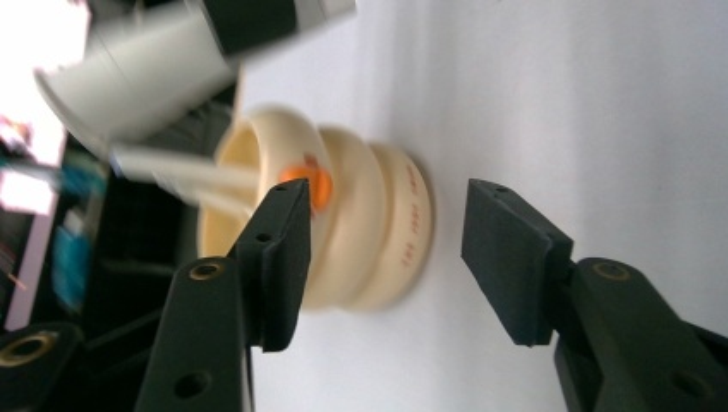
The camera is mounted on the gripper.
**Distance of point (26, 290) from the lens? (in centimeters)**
107.8 cm

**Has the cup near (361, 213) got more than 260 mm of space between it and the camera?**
no

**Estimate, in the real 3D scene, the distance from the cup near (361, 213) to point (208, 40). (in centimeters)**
9.0 cm

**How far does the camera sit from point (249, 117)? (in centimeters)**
17.6 cm

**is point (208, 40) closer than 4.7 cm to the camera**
no

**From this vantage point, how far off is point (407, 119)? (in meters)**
0.236 m

